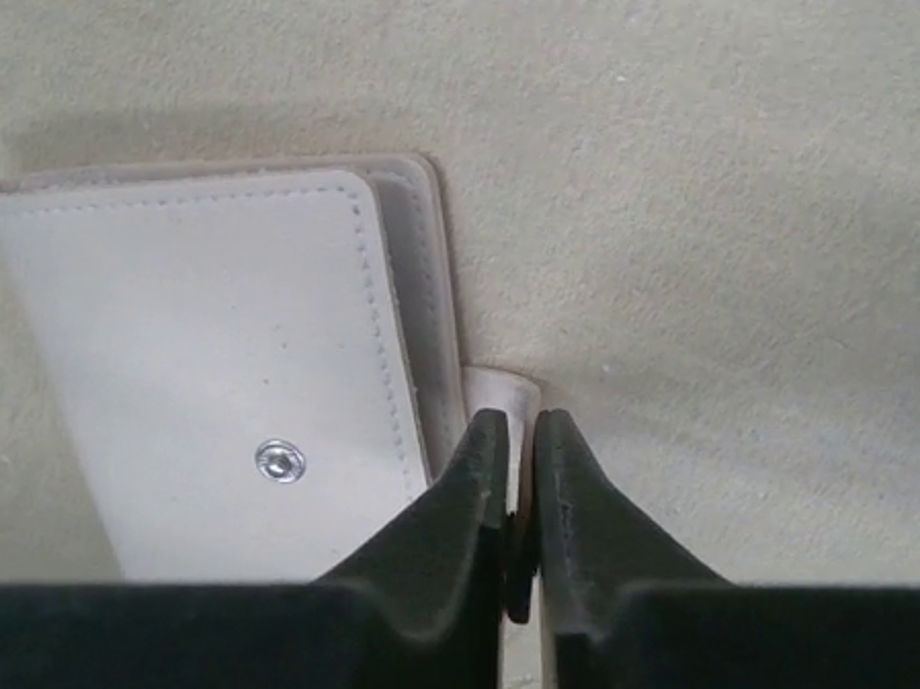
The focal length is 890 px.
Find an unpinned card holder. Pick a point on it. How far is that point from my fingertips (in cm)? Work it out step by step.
Where the fingertips would meet: pixel (523, 428), depth ≈ 15.0 cm
Unpinned card holder: pixel (222, 345), depth ≈ 15.6 cm
Forward = object depth - fingertip depth = 15.6 - 15.0 = 0.6 cm
Right of the fingertips ≈ -5.3 cm
Down from the fingertips ≈ -1.4 cm
Total distance = √(forward² + right² + down²) = √(0.6² + (-5.3)² + (-1.4)²) = 5.5 cm
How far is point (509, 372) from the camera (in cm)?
16.6
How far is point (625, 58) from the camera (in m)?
0.14
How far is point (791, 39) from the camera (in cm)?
13.2
